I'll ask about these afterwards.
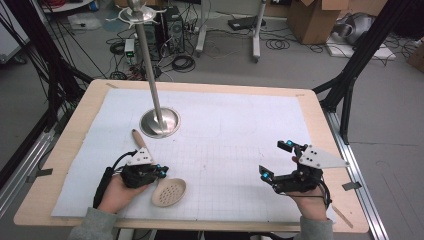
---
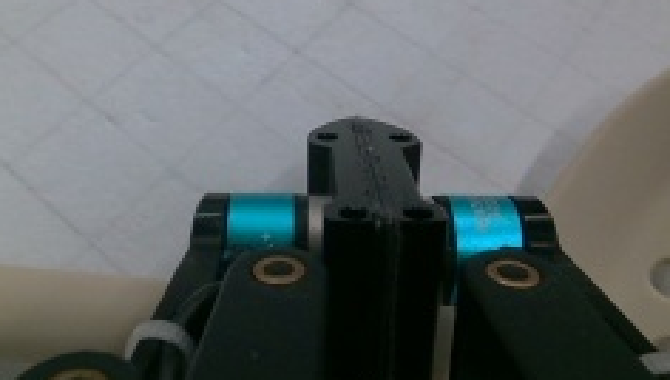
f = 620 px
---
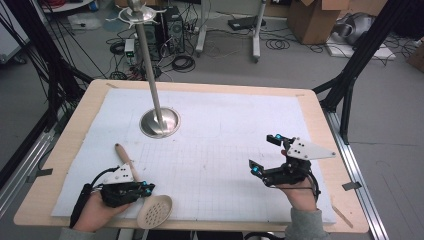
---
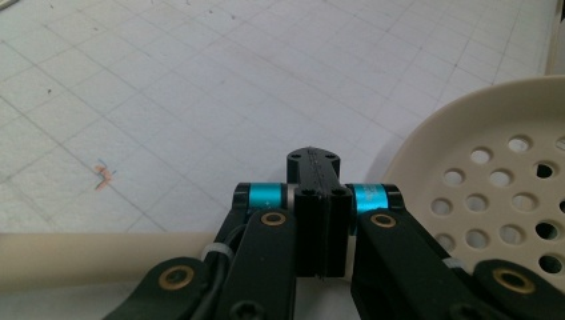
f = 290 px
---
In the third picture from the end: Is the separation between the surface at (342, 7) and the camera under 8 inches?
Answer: yes
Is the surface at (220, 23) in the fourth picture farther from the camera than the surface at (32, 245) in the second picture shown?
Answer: yes
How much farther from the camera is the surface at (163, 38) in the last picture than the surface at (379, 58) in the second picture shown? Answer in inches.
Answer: 0.8
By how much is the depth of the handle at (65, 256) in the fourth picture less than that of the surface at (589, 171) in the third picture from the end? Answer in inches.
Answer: 0.9
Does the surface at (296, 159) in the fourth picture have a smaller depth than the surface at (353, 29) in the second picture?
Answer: yes
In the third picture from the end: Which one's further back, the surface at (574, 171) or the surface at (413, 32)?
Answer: surface at (413, 32)
